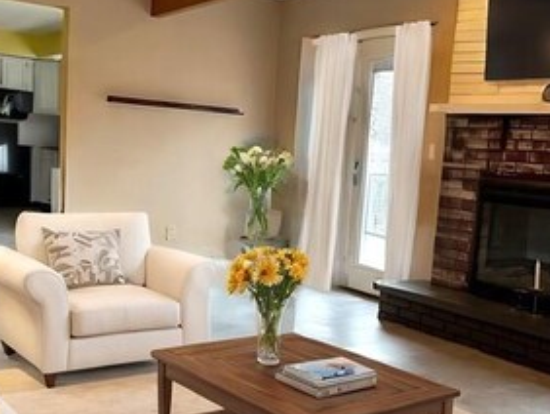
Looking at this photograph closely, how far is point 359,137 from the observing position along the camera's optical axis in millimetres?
6956

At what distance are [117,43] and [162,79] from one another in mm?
500

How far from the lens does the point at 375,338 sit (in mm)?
5216

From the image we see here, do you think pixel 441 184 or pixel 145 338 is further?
pixel 441 184

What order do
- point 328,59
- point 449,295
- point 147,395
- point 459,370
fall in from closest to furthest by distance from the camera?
point 147,395 < point 459,370 < point 449,295 < point 328,59

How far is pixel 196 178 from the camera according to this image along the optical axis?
7282 millimetres

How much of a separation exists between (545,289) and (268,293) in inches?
104

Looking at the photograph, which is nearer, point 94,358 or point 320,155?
point 94,358

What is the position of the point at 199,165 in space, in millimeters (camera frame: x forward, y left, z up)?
(7306, 696, 382)

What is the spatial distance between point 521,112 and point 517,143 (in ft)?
0.91

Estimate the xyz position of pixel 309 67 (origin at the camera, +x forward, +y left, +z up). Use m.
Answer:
(7.38, -0.33, 1.31)

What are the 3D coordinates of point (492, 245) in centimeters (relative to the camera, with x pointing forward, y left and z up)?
(540, -156, -27)

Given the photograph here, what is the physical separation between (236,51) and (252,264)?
473cm

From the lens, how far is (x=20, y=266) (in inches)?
160

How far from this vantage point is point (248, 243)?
7.42 meters

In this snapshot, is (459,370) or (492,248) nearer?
(459,370)

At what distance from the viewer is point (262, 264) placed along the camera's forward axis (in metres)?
3.01

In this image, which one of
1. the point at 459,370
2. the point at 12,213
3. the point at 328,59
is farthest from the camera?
the point at 12,213

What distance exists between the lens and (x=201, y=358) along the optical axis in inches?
126

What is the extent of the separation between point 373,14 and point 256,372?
4.33m

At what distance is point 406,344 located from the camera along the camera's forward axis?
510 centimetres

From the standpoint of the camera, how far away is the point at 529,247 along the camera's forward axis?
16.8 ft

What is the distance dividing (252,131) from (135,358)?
386 centimetres
